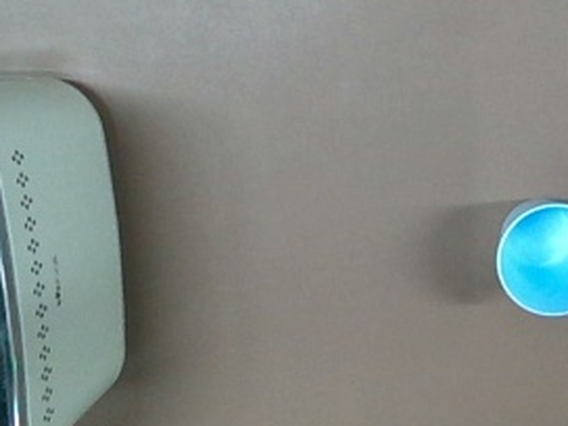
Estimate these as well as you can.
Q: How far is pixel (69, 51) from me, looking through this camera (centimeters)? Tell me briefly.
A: The picture puts pixel (69, 51) at a depth of 63.9 cm.
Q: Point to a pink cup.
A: I can't spot any pink cup.
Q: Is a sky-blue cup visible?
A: yes
